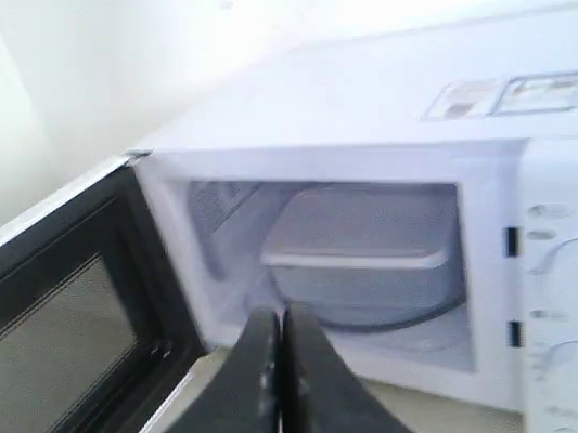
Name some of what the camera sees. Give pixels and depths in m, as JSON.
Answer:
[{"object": "container", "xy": [364, 246], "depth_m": 0.510}]

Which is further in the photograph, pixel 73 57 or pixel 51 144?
pixel 51 144

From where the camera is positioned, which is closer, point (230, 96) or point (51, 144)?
point (230, 96)

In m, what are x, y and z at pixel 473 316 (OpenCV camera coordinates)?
(0.136, 0.074, 0.400)

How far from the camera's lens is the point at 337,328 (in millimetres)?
522

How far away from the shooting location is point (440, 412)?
1.535ft

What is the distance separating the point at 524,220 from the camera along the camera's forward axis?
30.5cm

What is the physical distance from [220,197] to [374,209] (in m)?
0.18

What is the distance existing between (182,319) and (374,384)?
0.672 feet

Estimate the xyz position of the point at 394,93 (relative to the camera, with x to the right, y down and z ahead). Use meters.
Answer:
(0.087, -0.102, 0.443)

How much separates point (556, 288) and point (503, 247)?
0.05 metres

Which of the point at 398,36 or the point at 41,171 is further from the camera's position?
the point at 41,171

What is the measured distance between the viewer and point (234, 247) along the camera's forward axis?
0.63 m

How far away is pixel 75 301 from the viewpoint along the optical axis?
0.47 metres

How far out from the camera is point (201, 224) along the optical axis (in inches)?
22.44

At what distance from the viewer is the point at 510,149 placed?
1.005ft

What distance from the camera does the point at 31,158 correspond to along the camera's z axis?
1024 mm

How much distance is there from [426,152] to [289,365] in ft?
0.88
